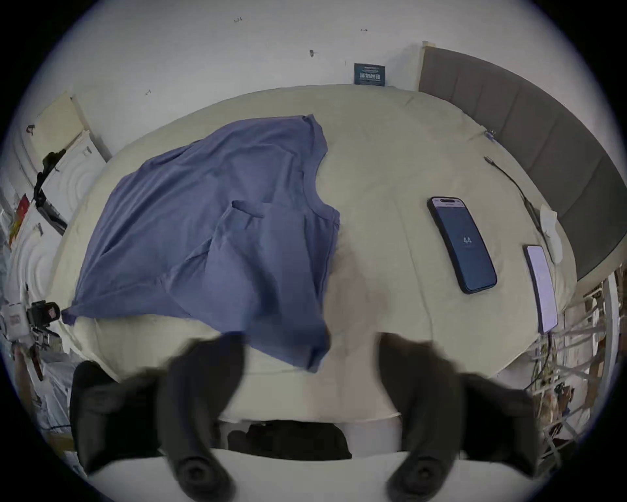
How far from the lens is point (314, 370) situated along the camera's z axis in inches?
5.99

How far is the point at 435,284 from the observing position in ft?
0.603

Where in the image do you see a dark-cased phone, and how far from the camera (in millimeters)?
(462, 243), 198 millimeters

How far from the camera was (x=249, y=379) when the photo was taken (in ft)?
0.489

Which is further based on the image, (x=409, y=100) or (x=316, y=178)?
(x=409, y=100)

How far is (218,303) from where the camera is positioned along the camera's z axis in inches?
6.91

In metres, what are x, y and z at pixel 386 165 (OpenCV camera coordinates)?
(0.124, -0.147, 0.279)

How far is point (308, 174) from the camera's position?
0.271 meters

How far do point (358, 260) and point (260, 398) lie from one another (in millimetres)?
179

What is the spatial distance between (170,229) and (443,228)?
1.347 ft

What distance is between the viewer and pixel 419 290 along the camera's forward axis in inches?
7.15

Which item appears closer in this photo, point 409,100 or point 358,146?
point 358,146

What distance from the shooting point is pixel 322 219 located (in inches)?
8.89

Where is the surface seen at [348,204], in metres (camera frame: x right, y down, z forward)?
(0.047, -0.063, 0.241)

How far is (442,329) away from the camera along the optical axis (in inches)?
6.27

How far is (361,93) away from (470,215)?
613 mm

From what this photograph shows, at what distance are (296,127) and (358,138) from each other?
0.125 m

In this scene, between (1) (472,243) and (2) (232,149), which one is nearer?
(1) (472,243)
